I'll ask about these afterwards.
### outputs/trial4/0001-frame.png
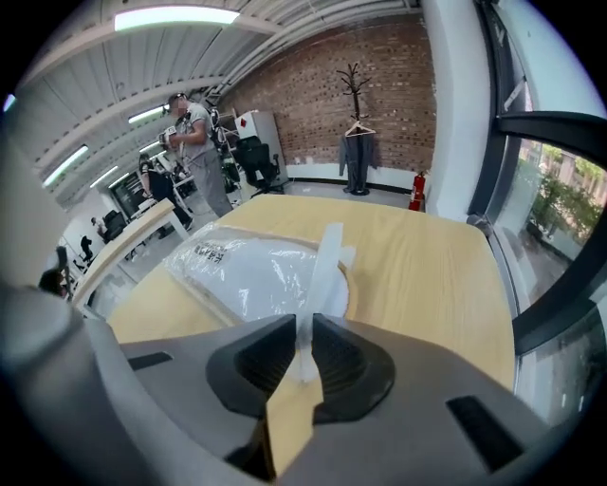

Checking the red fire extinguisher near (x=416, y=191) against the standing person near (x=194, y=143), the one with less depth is the standing person.
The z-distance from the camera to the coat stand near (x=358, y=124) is 1.45 meters.
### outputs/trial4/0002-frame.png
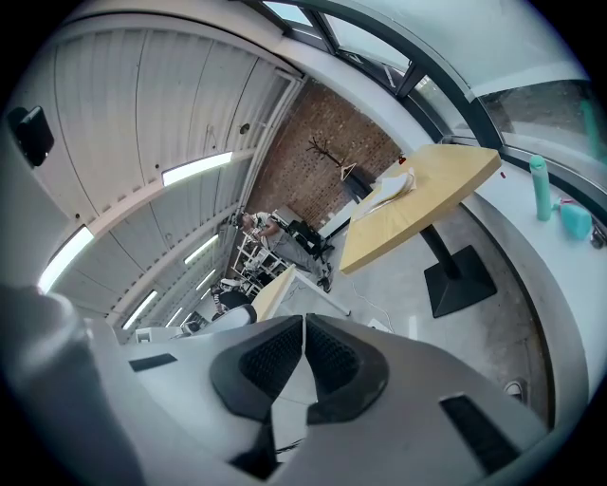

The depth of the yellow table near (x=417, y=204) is 0.36 meters.
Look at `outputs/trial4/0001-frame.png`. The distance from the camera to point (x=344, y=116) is 1.69 meters.
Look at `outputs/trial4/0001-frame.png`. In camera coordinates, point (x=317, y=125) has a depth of 2.03 meters.
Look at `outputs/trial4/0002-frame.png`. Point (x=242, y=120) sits 2.02 meters from the camera.
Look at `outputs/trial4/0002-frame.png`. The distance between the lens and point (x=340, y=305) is 1.31 meters.
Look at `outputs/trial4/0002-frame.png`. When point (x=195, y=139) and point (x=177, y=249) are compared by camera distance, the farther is point (x=177, y=249).
